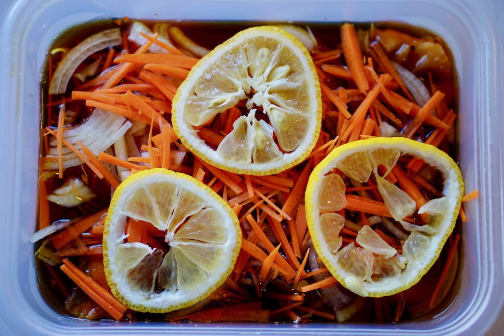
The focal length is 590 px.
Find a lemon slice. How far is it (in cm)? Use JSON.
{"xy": [373, 249], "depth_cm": 22.7}
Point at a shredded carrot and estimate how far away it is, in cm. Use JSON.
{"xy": [160, 60], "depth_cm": 24.1}
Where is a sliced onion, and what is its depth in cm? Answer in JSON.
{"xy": [89, 137], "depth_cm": 23.8}
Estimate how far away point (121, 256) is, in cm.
22.1
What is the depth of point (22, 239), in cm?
23.1
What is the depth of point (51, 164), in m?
0.240
